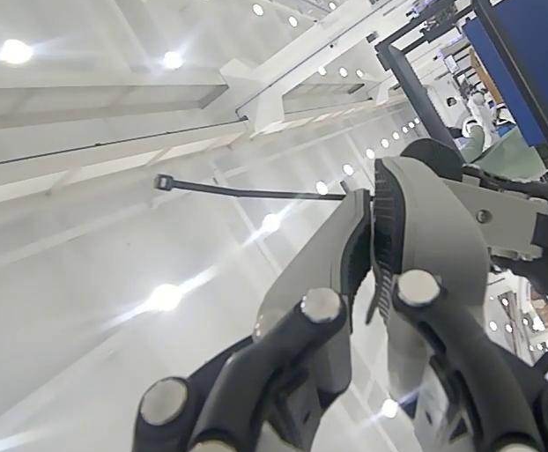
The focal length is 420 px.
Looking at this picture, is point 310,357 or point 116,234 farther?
point 116,234

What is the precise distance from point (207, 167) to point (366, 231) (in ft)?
17.355

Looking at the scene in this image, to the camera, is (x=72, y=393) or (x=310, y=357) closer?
(x=310, y=357)

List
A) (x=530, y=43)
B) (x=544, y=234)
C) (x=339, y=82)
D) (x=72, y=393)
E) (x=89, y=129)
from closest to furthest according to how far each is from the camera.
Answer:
1. (x=544, y=234)
2. (x=530, y=43)
3. (x=72, y=393)
4. (x=89, y=129)
5. (x=339, y=82)

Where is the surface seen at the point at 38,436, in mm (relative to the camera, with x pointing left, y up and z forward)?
(1744, -1578, 3576)

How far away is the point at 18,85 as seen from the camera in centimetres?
366.5

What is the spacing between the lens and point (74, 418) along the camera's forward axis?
147.95 inches

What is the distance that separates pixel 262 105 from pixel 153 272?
2.675 metres

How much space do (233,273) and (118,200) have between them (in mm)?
1468

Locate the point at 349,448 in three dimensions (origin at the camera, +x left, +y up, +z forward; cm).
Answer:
(-83.1, -235.9, 456.5)

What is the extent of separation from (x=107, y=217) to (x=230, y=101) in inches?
90.69

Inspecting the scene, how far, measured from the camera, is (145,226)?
4627 mm

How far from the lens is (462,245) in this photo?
9.4 centimetres

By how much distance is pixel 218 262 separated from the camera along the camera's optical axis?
16.537 ft

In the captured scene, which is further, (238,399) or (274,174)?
(274,174)

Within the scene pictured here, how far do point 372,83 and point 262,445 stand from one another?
7.738 m

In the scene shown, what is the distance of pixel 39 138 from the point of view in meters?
4.015

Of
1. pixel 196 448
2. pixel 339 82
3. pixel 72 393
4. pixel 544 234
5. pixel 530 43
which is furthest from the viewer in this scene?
pixel 339 82

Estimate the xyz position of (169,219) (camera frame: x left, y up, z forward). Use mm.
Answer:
(1056, 79, 4799)

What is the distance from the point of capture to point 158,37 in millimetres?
4758

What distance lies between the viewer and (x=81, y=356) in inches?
155.58

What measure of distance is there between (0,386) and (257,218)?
2981mm

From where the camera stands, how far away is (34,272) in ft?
12.779
